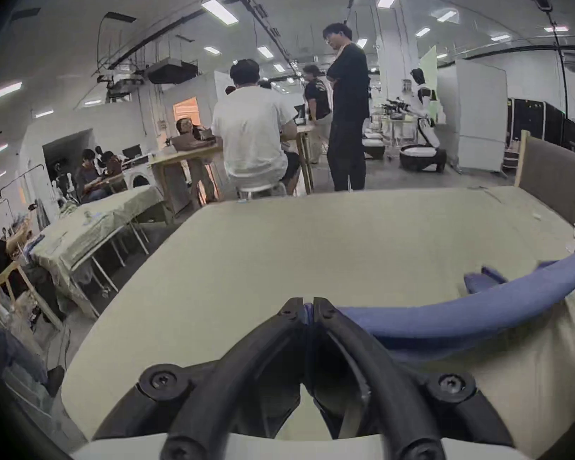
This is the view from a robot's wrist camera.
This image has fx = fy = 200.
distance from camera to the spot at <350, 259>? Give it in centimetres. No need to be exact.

54 cm

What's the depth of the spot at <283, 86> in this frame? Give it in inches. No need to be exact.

252 in

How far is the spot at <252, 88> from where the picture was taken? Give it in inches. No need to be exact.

42 in

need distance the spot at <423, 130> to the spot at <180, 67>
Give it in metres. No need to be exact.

6.60 m

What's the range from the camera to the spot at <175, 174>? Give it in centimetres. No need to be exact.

230 cm

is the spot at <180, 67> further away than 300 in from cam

no

